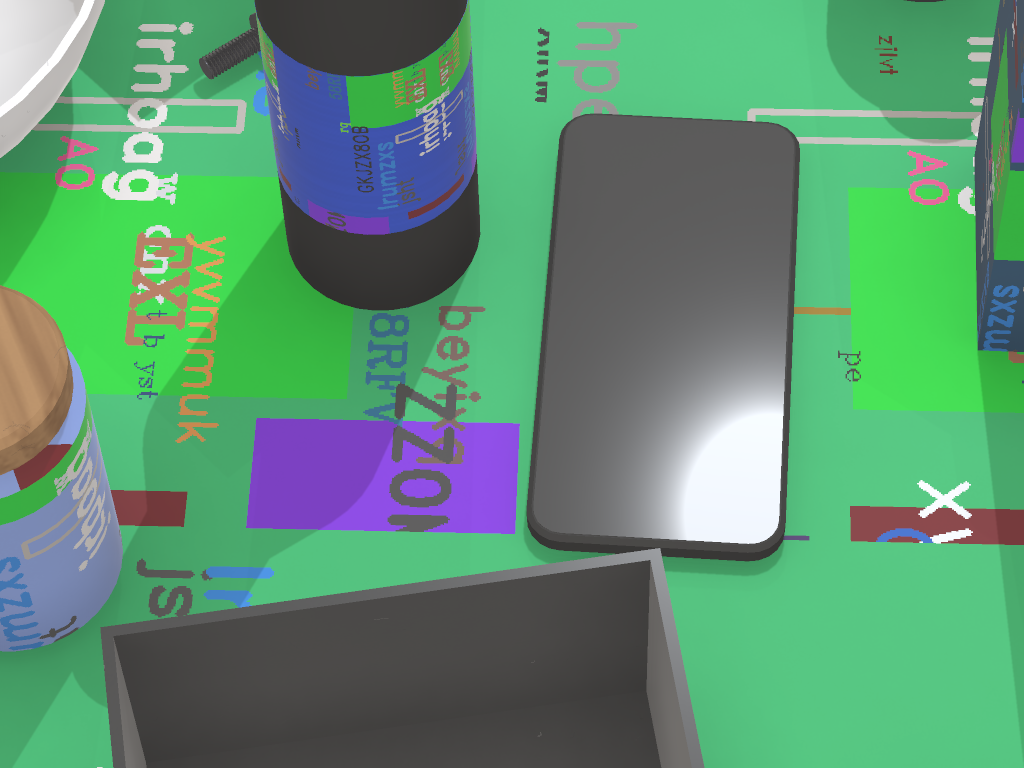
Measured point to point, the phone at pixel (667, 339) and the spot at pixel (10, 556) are 0.213 m apart.
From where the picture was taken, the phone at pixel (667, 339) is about 0.978 m away.
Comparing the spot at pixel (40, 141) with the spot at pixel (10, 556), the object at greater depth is the spot at pixel (40, 141).
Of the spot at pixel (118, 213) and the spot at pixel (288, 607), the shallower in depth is the spot at pixel (288, 607).
